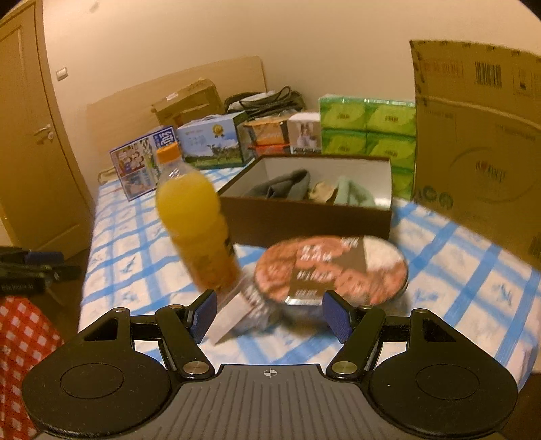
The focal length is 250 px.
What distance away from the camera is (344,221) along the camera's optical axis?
1.302 feet

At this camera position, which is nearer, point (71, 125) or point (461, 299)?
point (461, 299)

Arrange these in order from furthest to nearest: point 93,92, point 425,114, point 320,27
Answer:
point 93,92, point 320,27, point 425,114

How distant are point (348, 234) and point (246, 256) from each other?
0.212 m

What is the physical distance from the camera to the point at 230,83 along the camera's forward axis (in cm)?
163.1

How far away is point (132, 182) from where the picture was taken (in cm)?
88.5

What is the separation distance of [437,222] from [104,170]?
1744 millimetres

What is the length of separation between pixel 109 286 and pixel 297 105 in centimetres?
144.2

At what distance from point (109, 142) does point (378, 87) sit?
1.662m

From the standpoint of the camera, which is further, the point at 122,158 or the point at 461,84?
the point at 122,158

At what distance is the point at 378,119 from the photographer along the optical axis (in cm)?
52.7

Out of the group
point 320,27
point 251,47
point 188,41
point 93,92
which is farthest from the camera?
point 251,47

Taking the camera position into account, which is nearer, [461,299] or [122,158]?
[461,299]

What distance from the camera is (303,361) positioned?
0.307 m

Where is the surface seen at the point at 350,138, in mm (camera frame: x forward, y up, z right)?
(600, 247, 212)

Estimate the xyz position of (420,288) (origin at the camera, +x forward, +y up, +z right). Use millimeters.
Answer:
(358, -90, 251)

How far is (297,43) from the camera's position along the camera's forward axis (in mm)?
1262

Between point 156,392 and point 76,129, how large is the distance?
6.278 ft

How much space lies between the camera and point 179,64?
1413 mm

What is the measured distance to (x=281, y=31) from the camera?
1.298 meters

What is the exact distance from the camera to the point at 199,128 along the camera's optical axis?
907 mm

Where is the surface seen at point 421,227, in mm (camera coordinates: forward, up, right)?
(475, 14, 328)

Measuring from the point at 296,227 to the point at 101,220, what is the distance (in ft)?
2.572
